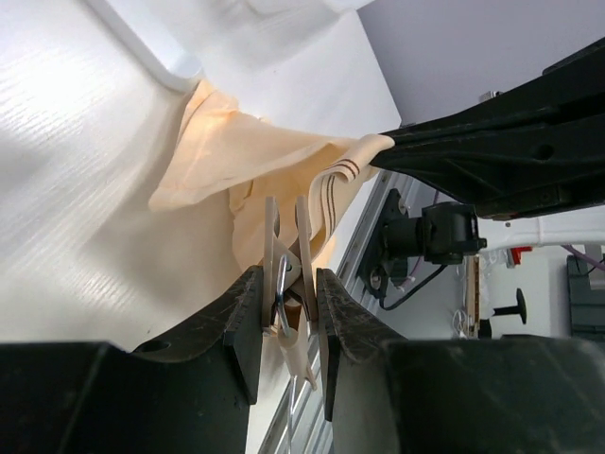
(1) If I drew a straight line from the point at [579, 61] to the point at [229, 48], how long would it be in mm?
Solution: 313
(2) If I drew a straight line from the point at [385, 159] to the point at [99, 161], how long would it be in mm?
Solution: 202
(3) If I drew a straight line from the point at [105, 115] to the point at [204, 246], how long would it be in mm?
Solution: 128
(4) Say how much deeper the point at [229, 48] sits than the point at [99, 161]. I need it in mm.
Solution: 112
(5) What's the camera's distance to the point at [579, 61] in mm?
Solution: 157
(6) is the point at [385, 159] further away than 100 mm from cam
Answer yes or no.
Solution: yes
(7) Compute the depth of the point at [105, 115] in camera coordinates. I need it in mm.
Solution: 269
